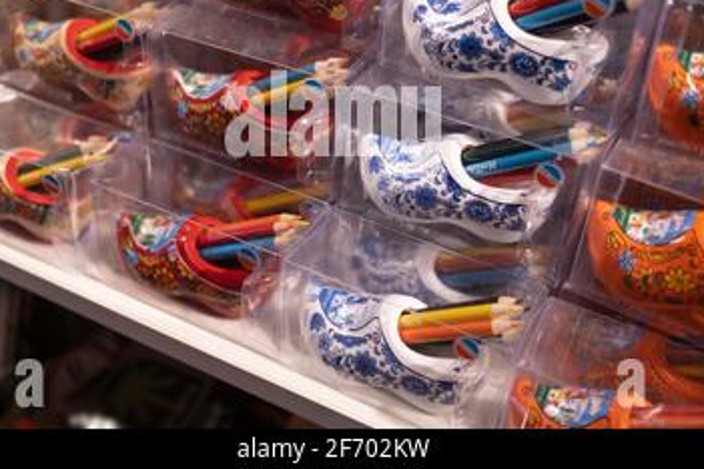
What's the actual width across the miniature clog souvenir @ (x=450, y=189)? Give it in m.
0.045
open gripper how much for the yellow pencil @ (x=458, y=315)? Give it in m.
0.007
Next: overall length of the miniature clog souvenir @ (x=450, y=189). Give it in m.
0.093
